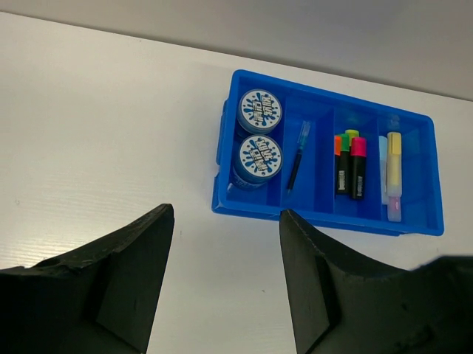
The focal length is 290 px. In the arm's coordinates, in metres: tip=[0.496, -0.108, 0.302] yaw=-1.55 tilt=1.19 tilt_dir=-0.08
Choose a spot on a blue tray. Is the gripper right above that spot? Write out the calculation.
Blue tray: pixel (332, 112)
Spot straight below the gripper: (179, 247)
Error right in the picture ≈ 0.220 m
Error up in the picture ≈ 0.212 m
Picture right, in the arm's axes = (cos(yaw), sin(yaw)) = (cos(-1.55), sin(-1.55)) = (0.021, -1.000)
Picture up, in the arm's axes = (-sin(yaw), cos(yaw)) = (1.000, 0.021)
Move = error right · picture right + error up · picture up = 0.220 · (0.021, -1.000) + 0.212 · (1.000, 0.021) = (0.217, -0.216) m
Target = tip + move = (0.496, -0.108) + (0.217, -0.216) = (0.713, -0.324) m
Length of the move = √(0.217² + (-0.216)²) = 0.306 m
Lined up (within 0.02 m)? 0.306 ≥ 0.02, so no
